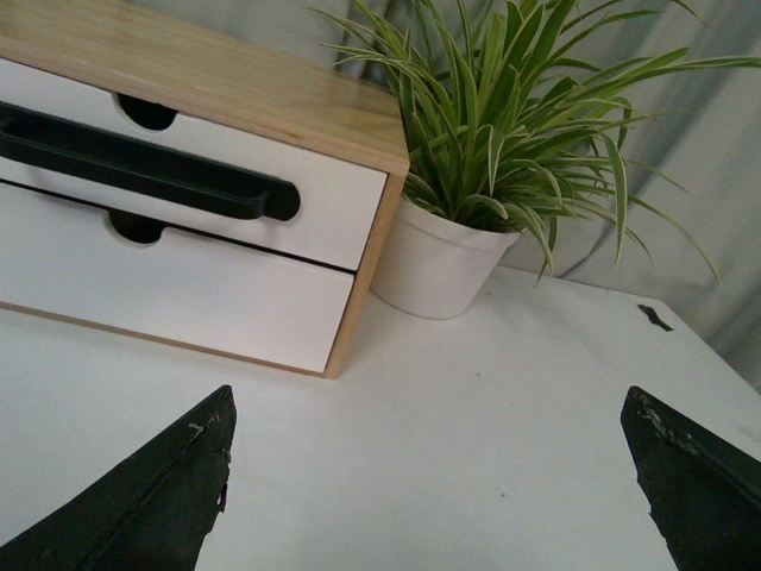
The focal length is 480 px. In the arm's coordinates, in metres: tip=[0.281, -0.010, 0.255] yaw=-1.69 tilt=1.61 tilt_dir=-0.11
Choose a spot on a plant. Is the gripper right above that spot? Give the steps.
Plant: at (516, 139)
Spot straight below the gripper: below the picture
Error right in the picture ~ 0.111 m
Error up in the picture ~ 0.353 m
Picture right, in the arm's axes = (cos(yaw), sin(yaw)) = (cos(-1.69), sin(-1.69)) = (-0.119, -0.993)
Picture up, in the arm's axes = (-sin(yaw), cos(yaw)) = (0.993, -0.119)
Move = error right * picture right + error up * picture up = 0.111 * (-0.119, -0.993) + 0.353 * (0.993, -0.119) = (0.337, -0.152) m
New position = tip + move = (0.281, -0.010) + (0.337, -0.152) = (0.618, -0.162) m
Length of the move = sqrt(0.337**2 + (-0.152)**2) = 0.370 m
Lined up (within 0.02 m)? 0.370 >= 0.02, so no
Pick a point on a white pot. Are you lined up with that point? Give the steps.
White pot: at (436, 262)
Spot straight below the gripper: below the picture
Error right in the picture ~ 0.087 m
Error up in the picture ~ 0.376 m
Picture right, in the arm's axes = (cos(yaw), sin(yaw)) = (cos(-1.69), sin(-1.69)) = (-0.119, -0.993)
Picture up, in the arm's axes = (-sin(yaw), cos(yaw)) = (0.993, -0.119)
Move = error right * picture right + error up * picture up = 0.087 * (-0.119, -0.993) + 0.376 * (0.993, -0.119) = (0.363, -0.131) m
New position = tip + move = (0.281, -0.010) + (0.363, -0.131) = (0.644, -0.141) m
Length of the move = sqrt(0.363**2 + (-0.131)**2) = 0.386 m
Lined up (within 0.02 m)? 0.386 >= 0.02, so no
